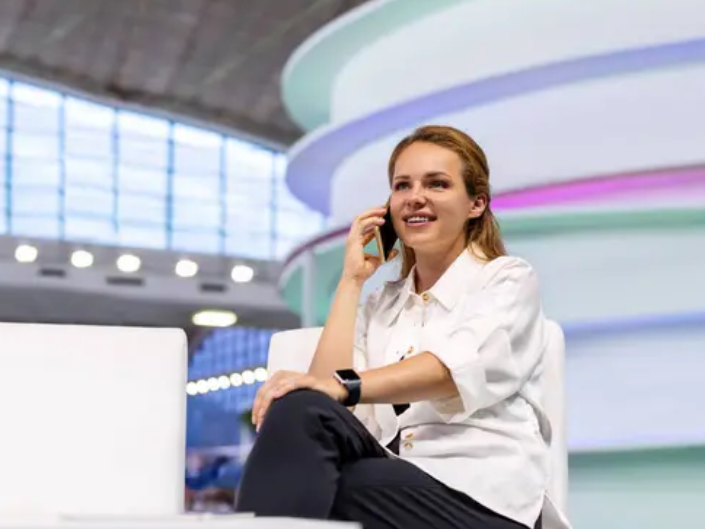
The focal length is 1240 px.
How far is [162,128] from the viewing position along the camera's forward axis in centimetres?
2442

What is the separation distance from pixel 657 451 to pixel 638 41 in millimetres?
1936

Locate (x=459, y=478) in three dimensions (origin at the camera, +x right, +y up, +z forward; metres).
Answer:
(0.22, -0.43, 2.50)

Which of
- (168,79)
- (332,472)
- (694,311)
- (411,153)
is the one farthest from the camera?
(168,79)

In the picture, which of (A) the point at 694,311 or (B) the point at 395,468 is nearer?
(B) the point at 395,468

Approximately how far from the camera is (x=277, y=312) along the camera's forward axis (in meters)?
20.1

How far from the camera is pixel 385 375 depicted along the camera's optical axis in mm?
2468

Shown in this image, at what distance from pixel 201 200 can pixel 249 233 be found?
114 centimetres

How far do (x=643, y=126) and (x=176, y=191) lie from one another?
60.9 feet

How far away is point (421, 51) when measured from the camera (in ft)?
23.4

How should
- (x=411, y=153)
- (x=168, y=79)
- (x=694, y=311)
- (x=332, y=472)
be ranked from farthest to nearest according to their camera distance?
1. (x=168, y=79)
2. (x=694, y=311)
3. (x=411, y=153)
4. (x=332, y=472)

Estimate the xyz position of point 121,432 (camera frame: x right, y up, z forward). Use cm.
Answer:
(-51, -37, 271)

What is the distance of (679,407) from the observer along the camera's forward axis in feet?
18.8

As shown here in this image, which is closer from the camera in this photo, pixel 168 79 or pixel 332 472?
pixel 332 472

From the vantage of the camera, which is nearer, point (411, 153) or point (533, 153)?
point (411, 153)

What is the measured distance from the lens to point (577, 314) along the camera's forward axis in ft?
19.9

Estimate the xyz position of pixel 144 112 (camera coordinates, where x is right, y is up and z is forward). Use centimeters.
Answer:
(-402, 294, 2405)

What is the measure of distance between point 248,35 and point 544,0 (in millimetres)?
14213

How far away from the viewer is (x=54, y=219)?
2236cm

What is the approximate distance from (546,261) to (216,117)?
61.3 ft

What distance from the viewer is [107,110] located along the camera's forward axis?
78.4ft

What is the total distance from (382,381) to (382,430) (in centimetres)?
31

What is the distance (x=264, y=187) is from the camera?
25.4 m
